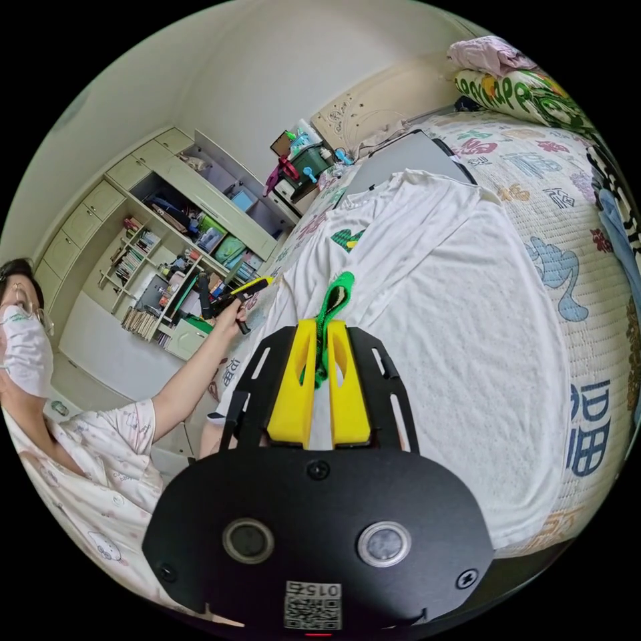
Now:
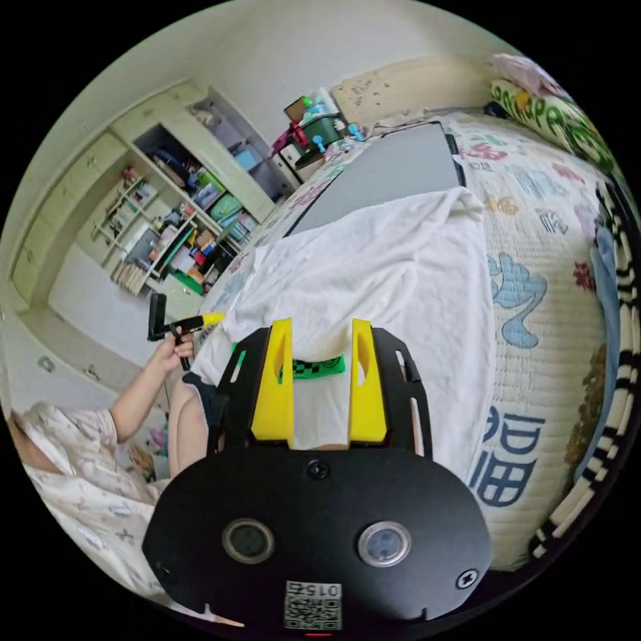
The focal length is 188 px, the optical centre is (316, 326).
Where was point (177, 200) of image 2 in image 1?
[181, 246]
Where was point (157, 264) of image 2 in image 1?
[168, 309]
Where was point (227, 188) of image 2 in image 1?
[228, 230]
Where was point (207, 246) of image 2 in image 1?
[216, 288]
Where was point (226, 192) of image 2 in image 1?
[228, 234]
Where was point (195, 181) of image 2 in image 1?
[197, 227]
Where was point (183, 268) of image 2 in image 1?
[194, 312]
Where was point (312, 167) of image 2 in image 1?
[308, 199]
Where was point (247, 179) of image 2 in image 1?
[246, 220]
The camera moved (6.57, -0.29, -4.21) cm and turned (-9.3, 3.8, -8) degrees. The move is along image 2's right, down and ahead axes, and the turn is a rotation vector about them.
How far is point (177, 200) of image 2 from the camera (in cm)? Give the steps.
Match in image 1: (181, 246)
Lens distortion: too large to triangulate
Estimated depth: about 208.7 cm
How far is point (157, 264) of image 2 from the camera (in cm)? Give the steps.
Match in image 1: (168, 309)
Lens distortion: too large to triangulate
Estimated depth: about 212.0 cm
